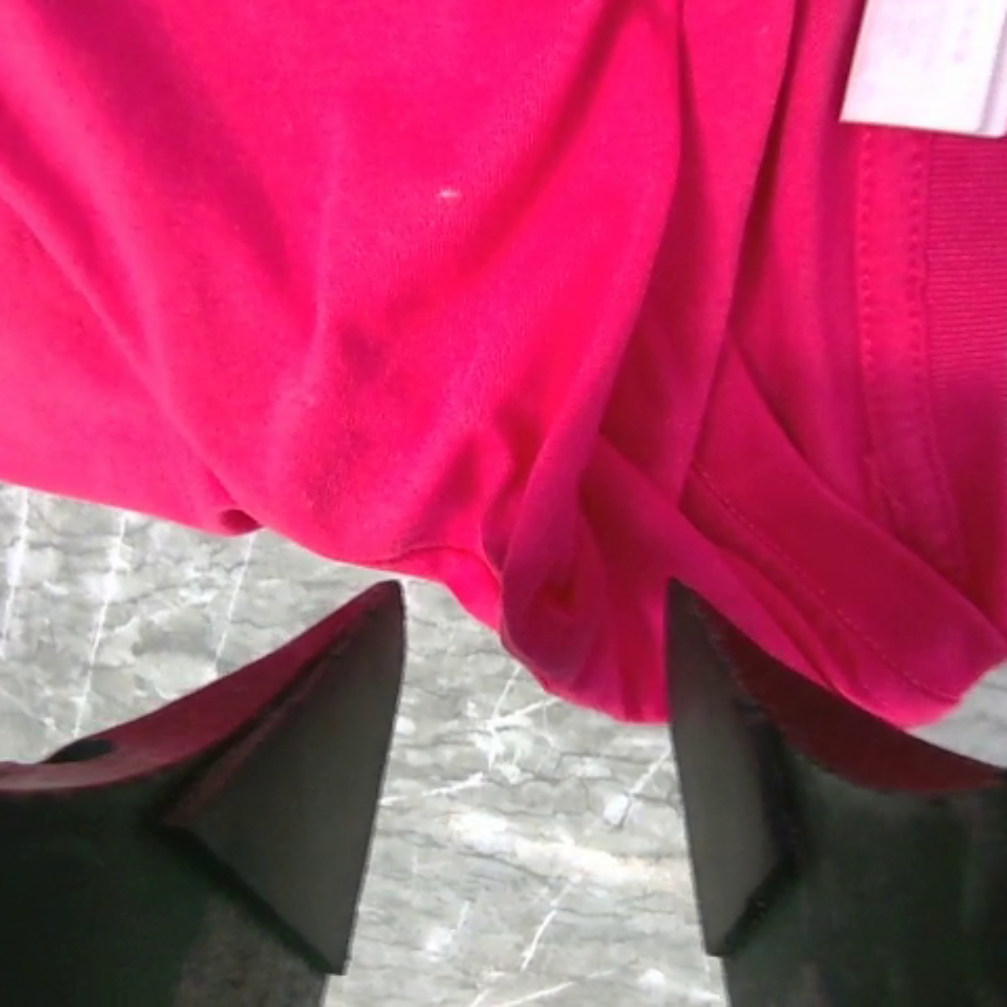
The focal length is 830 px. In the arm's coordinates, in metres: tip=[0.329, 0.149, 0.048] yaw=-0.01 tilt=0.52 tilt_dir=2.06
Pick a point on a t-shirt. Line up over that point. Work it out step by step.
T-shirt: pixel (540, 305)
Going straight down, the gripper lands at: (530, 601)
Gap right in the picture ≈ -0.001 m
Gap up in the picture ≈ 0.051 m
Picture right, in the arm's axes = (cos(yaw), sin(yaw)) = (cos(-0.01), sin(-0.01)) = (1.000, -0.010)
Picture up, in the arm's axes = (-sin(yaw), cos(yaw)) = (0.010, 1.000)
Move = gap right · picture right + gap up · picture up = -0.001 · (1.000, -0.010) + 0.051 · (0.010, 1.000) = (0.000, 0.051) m
New position = tip + move = (0.329, 0.149) + (0.000, 0.051) = (0.329, 0.200) m
Distance to move = √(0.000² + 0.051²) = 0.051 m
Lined up to begin with (within 0.02 m)? 0.051 ≥ 0.02, so no
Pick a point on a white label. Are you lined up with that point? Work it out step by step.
White label: pixel (943, 63)
Going straight down, the gripper lands at: (530, 601)
Gap right in the picture ≈ 0.057 m
Gap up in the picture ≈ 0.087 m
Picture right, in the arm's axes = (cos(yaw), sin(yaw)) = (cos(-0.01), sin(-0.01)) = (1.000, -0.010)
Picture up, in the arm's axes = (-sin(yaw), cos(yaw)) = (0.010, 1.000)
Move = gap right · picture right + gap up · picture up = 0.057 · (1.000, -0.010) + 0.087 · (0.010, 1.000) = (0.058, 0.086) m
New position = tip + move = (0.329, 0.149) + (0.058, 0.086) = (0.387, 0.235) m
Distance to move = √(0.058² + 0.086²) = 0.104 m
Lined up (within 0.02 m)? 0.104 ≥ 0.02, so no
